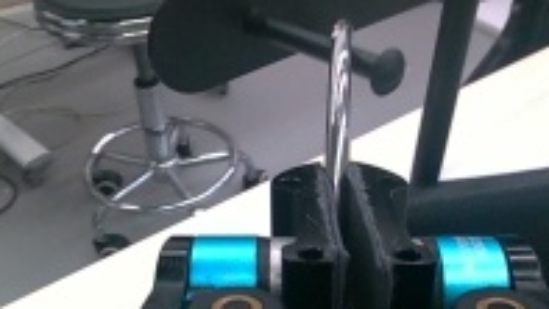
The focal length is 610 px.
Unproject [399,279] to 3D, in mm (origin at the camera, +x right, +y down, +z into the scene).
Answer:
(17, 17, 81)

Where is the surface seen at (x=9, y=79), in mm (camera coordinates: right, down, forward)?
(-793, -222, 1846)

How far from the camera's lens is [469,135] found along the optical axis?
0.436 metres

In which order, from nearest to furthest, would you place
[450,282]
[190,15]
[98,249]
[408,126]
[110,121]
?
[450,282] → [190,15] → [408,126] → [98,249] → [110,121]

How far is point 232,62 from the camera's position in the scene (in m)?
0.145

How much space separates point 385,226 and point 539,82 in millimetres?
455

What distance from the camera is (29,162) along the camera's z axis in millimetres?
1372

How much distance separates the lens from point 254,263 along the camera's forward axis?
0.292 ft

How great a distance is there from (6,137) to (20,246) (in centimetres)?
32.1

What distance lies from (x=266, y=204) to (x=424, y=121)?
18.6 centimetres

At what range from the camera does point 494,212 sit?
0.789 ft

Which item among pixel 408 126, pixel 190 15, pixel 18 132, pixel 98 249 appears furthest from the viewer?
pixel 18 132

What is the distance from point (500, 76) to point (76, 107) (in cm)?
141.1

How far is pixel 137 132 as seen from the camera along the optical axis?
1.580 meters

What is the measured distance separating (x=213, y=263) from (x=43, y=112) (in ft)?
5.645

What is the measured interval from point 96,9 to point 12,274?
0.583 m

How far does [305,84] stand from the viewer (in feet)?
5.718

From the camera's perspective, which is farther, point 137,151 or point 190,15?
point 137,151

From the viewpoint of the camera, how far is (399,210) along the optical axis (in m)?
0.097

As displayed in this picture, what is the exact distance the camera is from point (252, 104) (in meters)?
1.667

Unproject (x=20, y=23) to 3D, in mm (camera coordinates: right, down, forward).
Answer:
(-884, -452, 2165)

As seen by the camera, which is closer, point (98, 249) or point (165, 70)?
point (165, 70)
